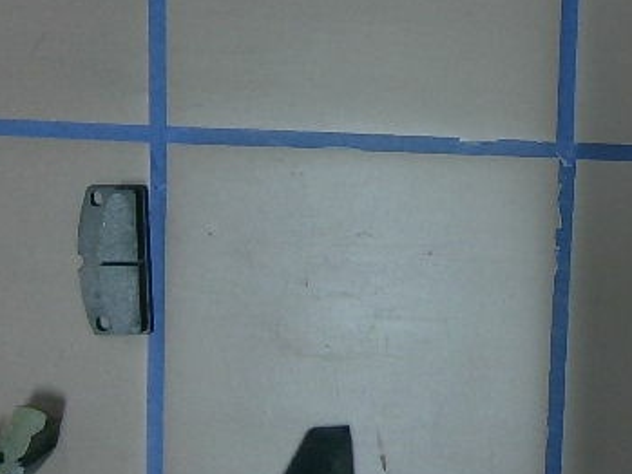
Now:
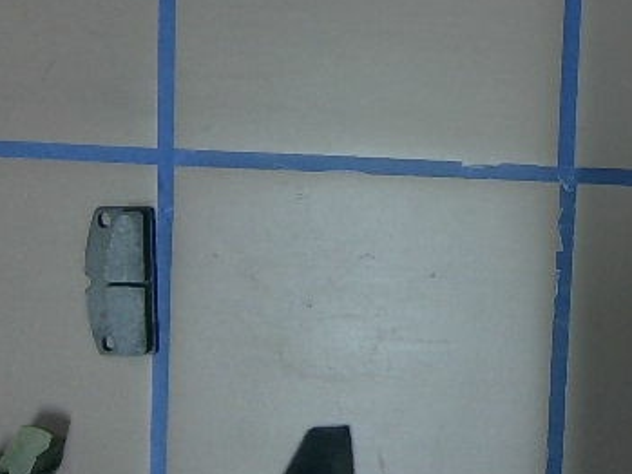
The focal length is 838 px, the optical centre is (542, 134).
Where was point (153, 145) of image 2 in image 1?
[144, 122]
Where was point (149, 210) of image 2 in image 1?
[142, 188]
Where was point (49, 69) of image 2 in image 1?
[39, 45]
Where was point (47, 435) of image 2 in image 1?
[43, 415]
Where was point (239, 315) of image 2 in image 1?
[235, 294]
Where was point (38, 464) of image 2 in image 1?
[33, 444]
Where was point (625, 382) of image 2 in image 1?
[626, 360]
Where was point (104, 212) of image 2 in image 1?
[96, 191]
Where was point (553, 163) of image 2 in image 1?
[551, 139]
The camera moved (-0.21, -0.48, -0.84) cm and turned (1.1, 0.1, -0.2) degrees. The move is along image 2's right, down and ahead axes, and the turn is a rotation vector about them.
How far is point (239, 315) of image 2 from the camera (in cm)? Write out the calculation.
Same point in image 1: (235, 294)
Lens distortion: small
Without the rotation = (235, 294) rotated by (-1.1, -0.1, 0.2) degrees = (232, 310)
Disparity in x = 232 - 239 = -7 px, too small to triangulate
Depth ≈ 50.7 cm
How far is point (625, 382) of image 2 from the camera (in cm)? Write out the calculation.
Same point in image 1: (626, 360)
Lens distortion: small
Without the rotation = (626, 360) rotated by (-1.1, -0.1, 0.2) degrees = (624, 378)
Disparity in y = 378 - 382 = -4 px, too small to triangulate
Depth ≈ 51.1 cm
